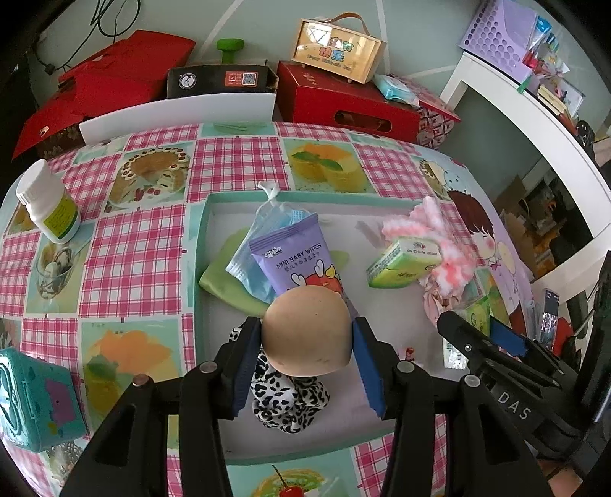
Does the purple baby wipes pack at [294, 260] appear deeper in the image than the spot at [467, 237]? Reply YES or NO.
NO
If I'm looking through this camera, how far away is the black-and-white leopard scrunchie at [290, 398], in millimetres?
around 132 millimetres
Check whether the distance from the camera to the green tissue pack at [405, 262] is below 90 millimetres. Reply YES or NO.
NO
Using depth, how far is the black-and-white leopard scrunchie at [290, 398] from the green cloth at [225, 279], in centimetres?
around 10.0 centimetres
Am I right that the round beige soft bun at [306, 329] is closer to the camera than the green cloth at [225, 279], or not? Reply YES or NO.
YES
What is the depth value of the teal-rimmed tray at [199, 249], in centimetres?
around 18.2 centimetres
